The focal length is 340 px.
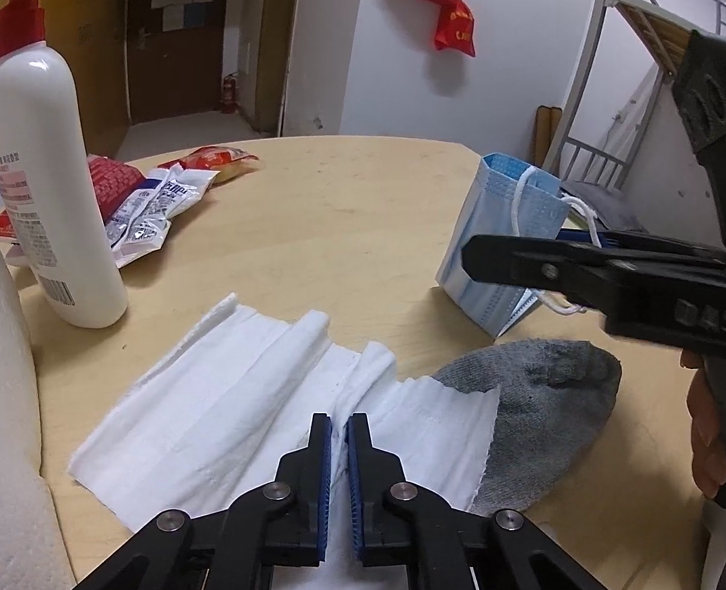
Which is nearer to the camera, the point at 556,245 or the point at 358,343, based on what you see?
the point at 556,245

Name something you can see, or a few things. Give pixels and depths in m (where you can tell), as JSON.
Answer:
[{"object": "grey sock", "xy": [547, 411], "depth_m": 0.141}, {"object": "bench", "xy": [336, 214], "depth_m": 0.255}, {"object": "white paper towel", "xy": [234, 411], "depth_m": 0.115}, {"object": "pump bottle", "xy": [51, 187]}]

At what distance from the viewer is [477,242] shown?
0.13m

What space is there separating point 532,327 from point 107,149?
2.78 metres

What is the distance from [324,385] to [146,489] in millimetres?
85

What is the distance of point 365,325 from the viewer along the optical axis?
17.7 centimetres

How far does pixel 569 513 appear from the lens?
0.374ft

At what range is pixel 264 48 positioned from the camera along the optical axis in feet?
6.94

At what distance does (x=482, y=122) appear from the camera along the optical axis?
5.655 ft

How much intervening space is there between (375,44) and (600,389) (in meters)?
1.54

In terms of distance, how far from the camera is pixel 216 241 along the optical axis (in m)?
0.21

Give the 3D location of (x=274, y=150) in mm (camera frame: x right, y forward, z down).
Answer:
(-92, 343, -160)

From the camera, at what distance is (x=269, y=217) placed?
0.24m

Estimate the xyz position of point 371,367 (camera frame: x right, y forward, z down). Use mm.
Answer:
(4, 140, 30)

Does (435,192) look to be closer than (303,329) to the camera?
No

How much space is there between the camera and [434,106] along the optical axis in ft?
5.04

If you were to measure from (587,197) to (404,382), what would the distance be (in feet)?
5.23

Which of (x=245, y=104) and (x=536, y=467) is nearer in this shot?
(x=536, y=467)
